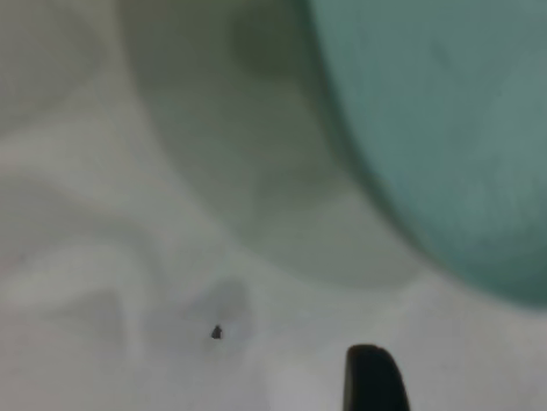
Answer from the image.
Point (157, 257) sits 23.6 centimetres from the camera.
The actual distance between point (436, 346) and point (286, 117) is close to 11.3 centimetres.
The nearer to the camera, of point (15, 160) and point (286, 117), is point (15, 160).
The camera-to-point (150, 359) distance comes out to 23.1 centimetres.
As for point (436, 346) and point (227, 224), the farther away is point (436, 346).
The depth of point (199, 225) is 24.4 centimetres.
